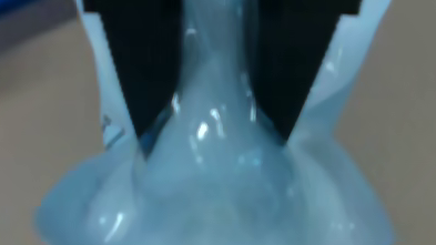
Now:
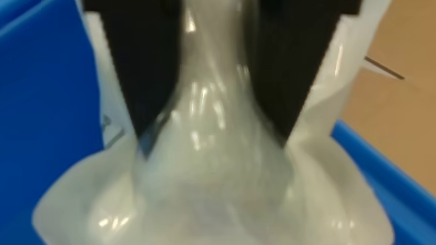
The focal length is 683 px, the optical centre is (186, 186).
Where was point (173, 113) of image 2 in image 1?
moved
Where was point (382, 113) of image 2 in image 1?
out of view
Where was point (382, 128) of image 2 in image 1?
out of view
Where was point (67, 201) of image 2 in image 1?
moved
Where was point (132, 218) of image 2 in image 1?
moved
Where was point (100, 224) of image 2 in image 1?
moved
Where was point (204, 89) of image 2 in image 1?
moved
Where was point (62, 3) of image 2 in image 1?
out of view
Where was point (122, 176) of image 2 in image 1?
moved
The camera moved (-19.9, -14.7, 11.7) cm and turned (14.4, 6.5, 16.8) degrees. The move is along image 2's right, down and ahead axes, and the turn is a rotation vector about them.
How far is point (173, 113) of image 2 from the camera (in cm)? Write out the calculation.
Same point in image 1: it moved, so can't triangulate
Depth ≈ 10.8 cm
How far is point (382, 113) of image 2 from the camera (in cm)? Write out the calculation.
Same point in image 1: out of view, so can't triangulate
Depth ≈ 39.5 cm
